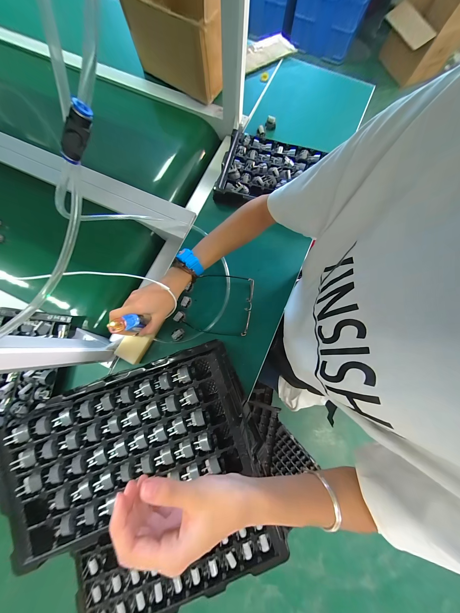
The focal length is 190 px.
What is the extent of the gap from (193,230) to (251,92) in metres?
0.519

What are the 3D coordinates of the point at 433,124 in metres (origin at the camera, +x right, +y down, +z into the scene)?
(0.164, -0.147, 0.157)

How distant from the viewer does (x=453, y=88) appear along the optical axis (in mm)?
146

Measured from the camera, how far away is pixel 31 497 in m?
0.285

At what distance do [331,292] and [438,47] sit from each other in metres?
2.278

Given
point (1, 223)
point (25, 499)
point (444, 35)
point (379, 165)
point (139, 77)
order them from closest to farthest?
point (379, 165) < point (25, 499) < point (1, 223) < point (139, 77) < point (444, 35)

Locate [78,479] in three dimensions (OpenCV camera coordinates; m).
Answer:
(-0.231, 0.264, 0.295)

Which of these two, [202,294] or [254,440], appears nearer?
[254,440]

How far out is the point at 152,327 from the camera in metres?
0.369

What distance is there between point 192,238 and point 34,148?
1.708ft

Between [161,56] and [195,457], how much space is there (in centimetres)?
93.9

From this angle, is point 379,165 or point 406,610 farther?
point 406,610

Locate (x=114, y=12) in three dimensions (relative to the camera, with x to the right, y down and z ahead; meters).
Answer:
(-0.285, -0.729, 0.479)

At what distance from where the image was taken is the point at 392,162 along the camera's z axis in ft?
0.606

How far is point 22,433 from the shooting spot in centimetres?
29.7

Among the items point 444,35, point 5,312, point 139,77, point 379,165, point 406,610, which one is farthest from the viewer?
point 444,35

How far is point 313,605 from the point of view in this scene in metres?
0.938

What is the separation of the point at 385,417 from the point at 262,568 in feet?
1.244

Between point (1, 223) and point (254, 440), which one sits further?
point (1, 223)

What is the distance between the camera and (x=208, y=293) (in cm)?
46.6

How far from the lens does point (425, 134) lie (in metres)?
0.162

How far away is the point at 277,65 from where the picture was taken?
1.853 feet

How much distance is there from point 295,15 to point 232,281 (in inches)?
70.87
